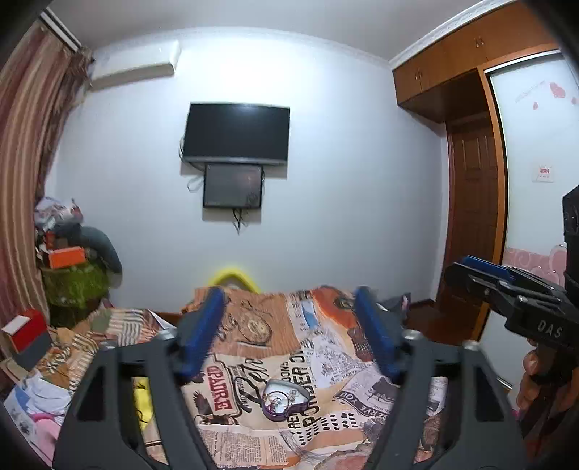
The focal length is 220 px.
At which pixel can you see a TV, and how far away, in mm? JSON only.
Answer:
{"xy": [237, 133], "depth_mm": 1380}

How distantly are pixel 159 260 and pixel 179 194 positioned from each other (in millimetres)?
508

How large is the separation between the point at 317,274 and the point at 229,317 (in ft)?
3.59

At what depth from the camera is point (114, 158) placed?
1235 mm

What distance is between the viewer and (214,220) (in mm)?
1484

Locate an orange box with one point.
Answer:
[67, 256]

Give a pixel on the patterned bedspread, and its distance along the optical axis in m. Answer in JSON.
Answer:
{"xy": [253, 347], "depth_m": 0.645}

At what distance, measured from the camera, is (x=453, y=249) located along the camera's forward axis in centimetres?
179.1

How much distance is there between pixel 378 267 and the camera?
1844 mm

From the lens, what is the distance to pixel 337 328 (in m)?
0.76

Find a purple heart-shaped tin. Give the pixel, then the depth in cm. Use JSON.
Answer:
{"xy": [285, 400], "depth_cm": 36.0}

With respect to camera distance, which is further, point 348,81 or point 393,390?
point 348,81

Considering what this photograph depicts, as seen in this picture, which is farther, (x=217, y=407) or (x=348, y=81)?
(x=348, y=81)

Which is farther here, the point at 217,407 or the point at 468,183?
the point at 468,183

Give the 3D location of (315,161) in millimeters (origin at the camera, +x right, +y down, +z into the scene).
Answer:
(187, -537, 1599)

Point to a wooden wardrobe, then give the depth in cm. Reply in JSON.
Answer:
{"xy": [470, 180], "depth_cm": 155.5}

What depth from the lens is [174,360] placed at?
0.259 ft

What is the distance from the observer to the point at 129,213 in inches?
51.93

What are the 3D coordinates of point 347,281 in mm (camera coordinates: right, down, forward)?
(477, 402, 1783)

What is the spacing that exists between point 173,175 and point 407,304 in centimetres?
206.2

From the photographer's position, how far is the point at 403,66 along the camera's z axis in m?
1.47

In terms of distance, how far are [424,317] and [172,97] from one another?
9.774 ft
